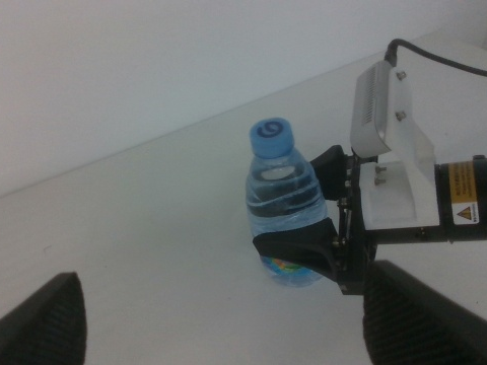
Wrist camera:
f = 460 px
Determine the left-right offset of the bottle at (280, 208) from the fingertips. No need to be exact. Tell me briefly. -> About 5 centimetres right.
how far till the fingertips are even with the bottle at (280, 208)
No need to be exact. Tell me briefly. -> About 22 centimetres, forward only.
